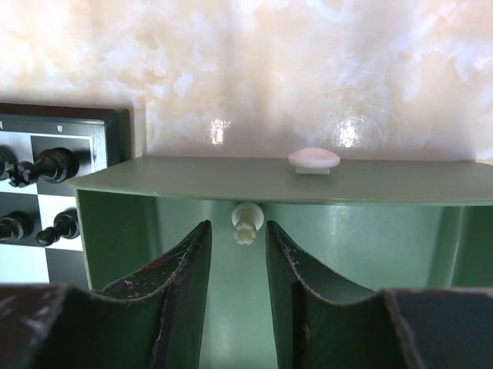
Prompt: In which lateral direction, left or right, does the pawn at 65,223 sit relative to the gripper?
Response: left

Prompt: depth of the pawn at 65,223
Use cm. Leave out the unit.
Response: 15.6

